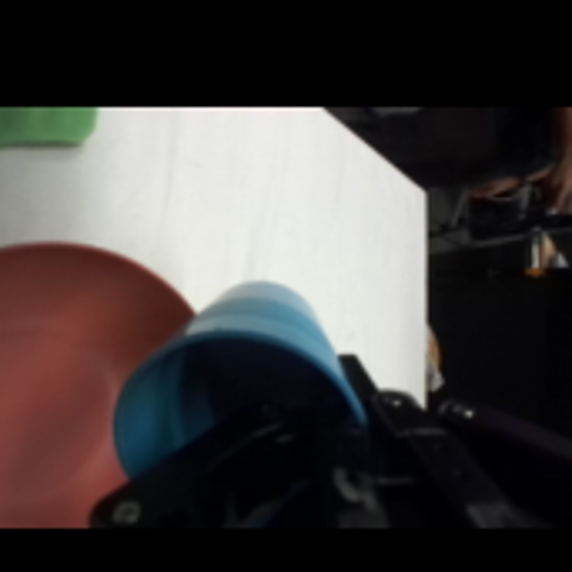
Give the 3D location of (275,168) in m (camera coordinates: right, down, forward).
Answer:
(-0.010, -0.109, 0.389)

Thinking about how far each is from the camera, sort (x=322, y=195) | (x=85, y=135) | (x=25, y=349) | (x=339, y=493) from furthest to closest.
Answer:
(x=322, y=195) → (x=85, y=135) → (x=25, y=349) → (x=339, y=493)

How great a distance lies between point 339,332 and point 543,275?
4.218 feet

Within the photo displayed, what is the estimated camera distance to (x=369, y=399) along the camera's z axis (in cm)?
11.7

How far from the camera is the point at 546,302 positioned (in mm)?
1421

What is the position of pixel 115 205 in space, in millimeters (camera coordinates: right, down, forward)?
(-110, -51, 261)

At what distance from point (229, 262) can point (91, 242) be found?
11.1 centimetres

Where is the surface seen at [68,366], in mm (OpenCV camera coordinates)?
(-123, 46, 221)

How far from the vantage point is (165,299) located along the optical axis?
0.721 ft

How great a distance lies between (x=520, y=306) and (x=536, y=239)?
0.441 meters

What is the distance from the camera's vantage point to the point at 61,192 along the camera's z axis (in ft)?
0.775

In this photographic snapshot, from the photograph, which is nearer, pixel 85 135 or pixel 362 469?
pixel 362 469

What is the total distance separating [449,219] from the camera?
10.036 feet

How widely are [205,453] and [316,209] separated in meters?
0.364

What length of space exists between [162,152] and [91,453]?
206 millimetres

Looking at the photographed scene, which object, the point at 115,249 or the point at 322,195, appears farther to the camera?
the point at 322,195

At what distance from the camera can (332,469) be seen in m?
0.081

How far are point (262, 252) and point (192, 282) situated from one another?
8.4 centimetres

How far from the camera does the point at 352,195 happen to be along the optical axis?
496 millimetres

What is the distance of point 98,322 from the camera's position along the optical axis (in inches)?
8.92

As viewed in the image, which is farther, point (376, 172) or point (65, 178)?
point (376, 172)

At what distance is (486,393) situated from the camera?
4.949 feet

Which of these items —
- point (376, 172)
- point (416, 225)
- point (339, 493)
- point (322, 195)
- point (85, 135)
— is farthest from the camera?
point (416, 225)
